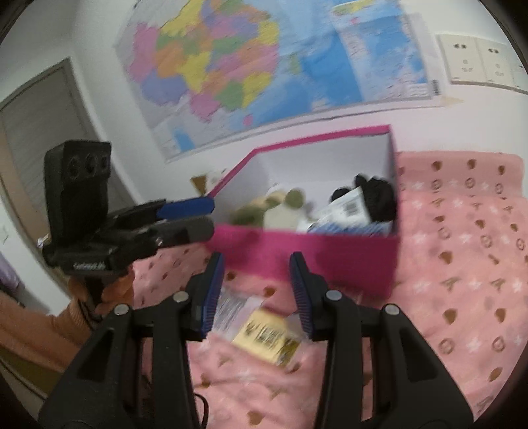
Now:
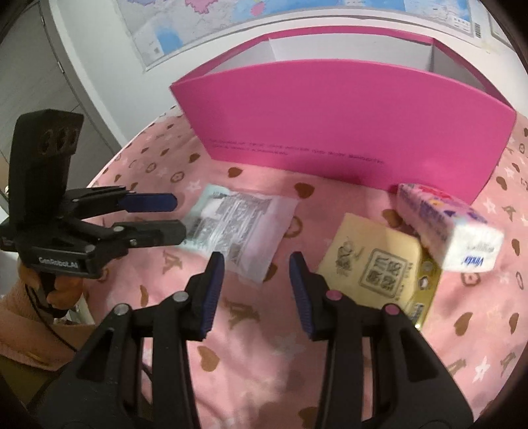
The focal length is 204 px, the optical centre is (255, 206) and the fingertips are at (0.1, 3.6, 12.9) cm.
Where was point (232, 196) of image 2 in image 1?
[226, 294]
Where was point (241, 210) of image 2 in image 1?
[230, 303]
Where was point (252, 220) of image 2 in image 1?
[234, 310]
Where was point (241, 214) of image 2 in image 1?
[229, 306]
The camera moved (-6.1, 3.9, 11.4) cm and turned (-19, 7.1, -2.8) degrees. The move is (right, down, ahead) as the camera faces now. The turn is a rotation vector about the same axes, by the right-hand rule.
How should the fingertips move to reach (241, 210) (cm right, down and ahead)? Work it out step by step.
In image 1: (230, 303)
Lens distortion: too large to triangulate
Estimated depth ≈ 16.4 cm
Right of the camera = (x − centre x) × depth / focal length = (241 − 255) × 16.4 / 204 = -1.1 cm
Down from the camera = (y − centre y) × depth / focal length = (210 − 206) × 16.4 / 204 = 0.3 cm
Offset = (right, down, depth) − fingertips = (-1.1, 0.3, 16.4) − (0.1, 3.6, 12.9) = (-1.2, -3.3, 3.5) cm
Between the fingers? no
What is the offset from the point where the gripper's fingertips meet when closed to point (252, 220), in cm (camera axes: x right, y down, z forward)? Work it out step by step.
In image 1: (234, 310)
Lens distortion: too large to triangulate
Estimated depth ≈ 15.7 cm
Right of the camera = (x − centre x) × depth / focal length = (252 − 255) × 15.7 / 204 = -0.2 cm
Down from the camera = (y − centre y) × depth / focal length = (220 − 206) × 15.7 / 204 = 1.1 cm
Offset = (right, down, depth) − fingertips = (-0.2, 1.1, 15.7) − (0.1, 3.6, 12.9) = (-0.3, -2.5, 2.8) cm
Between the fingers? no
